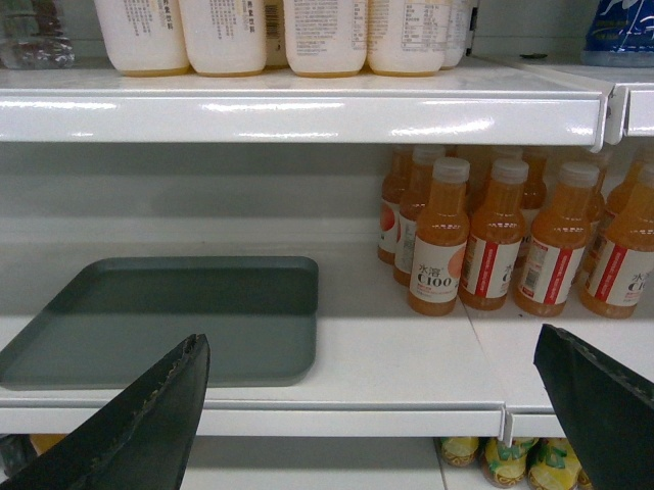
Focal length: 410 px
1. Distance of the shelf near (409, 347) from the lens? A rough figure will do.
48 centimeters
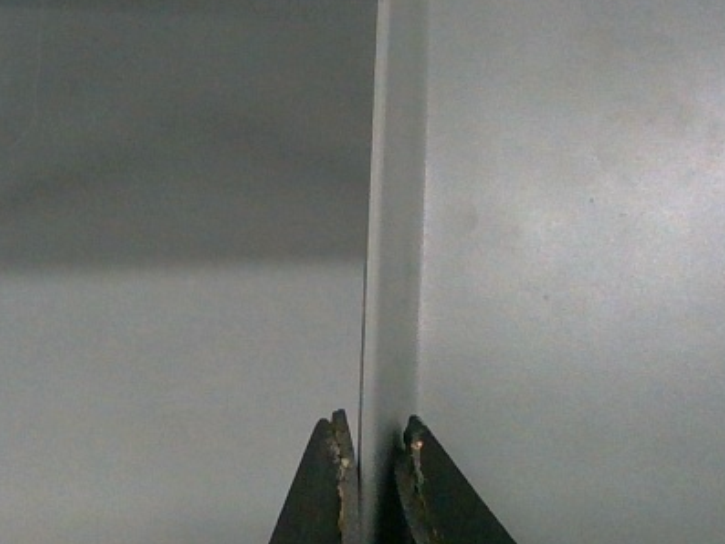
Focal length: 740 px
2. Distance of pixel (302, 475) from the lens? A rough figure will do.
8 centimeters
